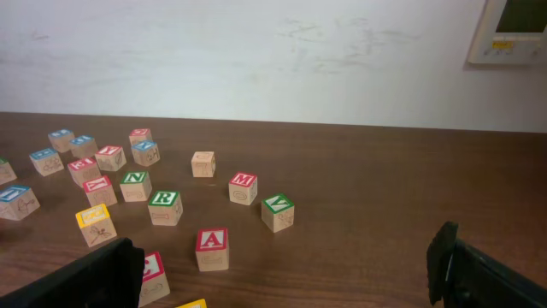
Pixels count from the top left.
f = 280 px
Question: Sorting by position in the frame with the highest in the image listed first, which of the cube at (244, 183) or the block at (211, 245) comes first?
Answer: the cube

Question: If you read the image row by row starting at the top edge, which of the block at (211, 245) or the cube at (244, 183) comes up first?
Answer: the cube

